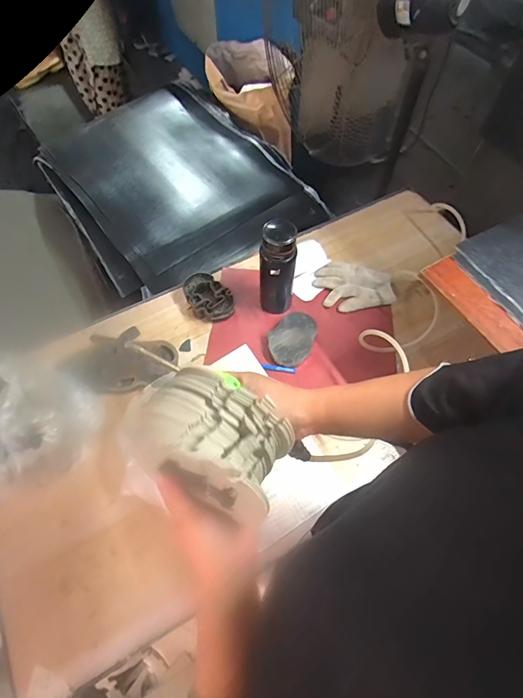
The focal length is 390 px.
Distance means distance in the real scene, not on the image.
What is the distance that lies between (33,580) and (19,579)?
22 millimetres

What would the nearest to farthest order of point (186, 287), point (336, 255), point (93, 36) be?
point (186, 287), point (336, 255), point (93, 36)

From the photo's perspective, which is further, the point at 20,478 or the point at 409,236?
the point at 409,236

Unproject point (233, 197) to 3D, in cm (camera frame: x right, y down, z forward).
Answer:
(-9.1, -49.2, 126.5)

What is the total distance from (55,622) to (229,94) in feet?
5.806

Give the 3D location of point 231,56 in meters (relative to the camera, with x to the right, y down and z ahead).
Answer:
(-0.136, -1.306, 1.742)

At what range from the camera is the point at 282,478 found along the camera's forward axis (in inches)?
27.86

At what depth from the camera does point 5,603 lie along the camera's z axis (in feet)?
2.082

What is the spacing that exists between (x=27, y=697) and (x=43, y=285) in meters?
1.223

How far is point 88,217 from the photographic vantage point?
124.6 cm

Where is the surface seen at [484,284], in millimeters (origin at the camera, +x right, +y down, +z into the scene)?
(351, -101, 613)

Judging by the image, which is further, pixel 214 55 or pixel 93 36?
pixel 93 36

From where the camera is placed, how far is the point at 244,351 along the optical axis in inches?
32.77

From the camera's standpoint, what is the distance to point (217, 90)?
164.3cm

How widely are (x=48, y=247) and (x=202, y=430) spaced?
4.755 feet

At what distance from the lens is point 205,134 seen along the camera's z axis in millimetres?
1442

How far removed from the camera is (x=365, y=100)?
1546 mm

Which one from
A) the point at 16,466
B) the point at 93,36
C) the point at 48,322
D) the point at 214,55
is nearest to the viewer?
the point at 16,466

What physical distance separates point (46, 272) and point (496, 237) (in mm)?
1455

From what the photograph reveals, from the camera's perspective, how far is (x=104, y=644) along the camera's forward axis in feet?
1.984

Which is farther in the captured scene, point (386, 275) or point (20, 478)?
point (386, 275)

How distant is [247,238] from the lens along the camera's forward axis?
1.182 metres

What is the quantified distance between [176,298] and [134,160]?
0.738 m
